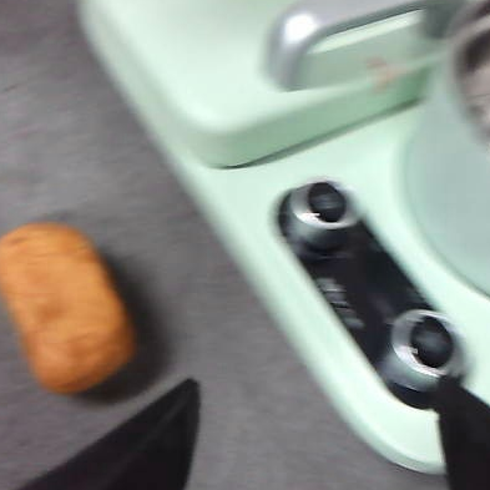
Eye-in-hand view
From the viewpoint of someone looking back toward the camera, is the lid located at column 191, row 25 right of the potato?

no

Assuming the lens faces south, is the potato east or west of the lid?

east

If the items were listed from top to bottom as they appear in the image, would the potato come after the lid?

yes

